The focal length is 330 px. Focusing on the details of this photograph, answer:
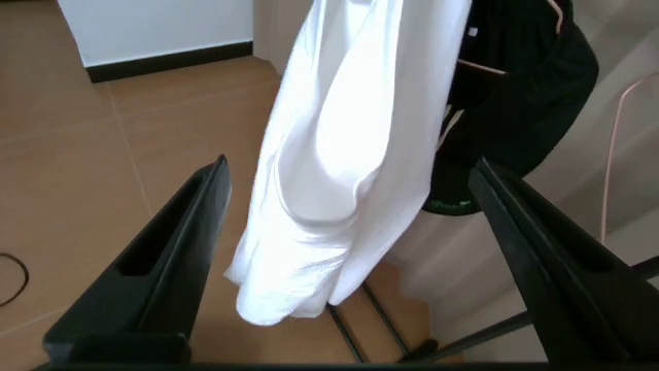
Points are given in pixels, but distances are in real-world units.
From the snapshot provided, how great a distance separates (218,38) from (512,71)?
5.663 ft

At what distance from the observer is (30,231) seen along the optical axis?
3.810 ft

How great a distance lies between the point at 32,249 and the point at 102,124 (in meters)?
0.614

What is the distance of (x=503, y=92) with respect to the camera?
53.7 cm

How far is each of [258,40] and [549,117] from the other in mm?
1761

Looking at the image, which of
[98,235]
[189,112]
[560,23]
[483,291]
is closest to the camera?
[560,23]

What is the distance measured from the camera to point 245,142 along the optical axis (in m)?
1.662

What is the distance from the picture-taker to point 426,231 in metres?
1.188

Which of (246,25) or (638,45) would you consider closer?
(638,45)

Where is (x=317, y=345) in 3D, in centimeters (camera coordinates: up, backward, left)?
(-56.7, -118.8, 3.2)

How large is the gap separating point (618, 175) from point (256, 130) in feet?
4.751

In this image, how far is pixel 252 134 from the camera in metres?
1.705

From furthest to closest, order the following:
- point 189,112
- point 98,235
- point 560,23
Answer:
point 189,112
point 98,235
point 560,23

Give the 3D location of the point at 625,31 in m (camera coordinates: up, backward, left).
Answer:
(0.251, -0.540, -0.487)

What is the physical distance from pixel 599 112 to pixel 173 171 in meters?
1.445

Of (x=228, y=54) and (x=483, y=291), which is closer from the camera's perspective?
(x=483, y=291)

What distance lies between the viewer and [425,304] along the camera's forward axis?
1342 mm

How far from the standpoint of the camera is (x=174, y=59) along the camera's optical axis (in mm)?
1772

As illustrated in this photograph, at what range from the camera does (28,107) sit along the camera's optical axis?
1.441 meters

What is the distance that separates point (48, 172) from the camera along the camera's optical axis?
1.303m

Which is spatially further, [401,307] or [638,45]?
[401,307]

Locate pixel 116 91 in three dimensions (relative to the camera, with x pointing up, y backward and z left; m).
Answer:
(0.460, -1.620, 1.019)

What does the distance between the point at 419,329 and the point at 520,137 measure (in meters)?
0.932
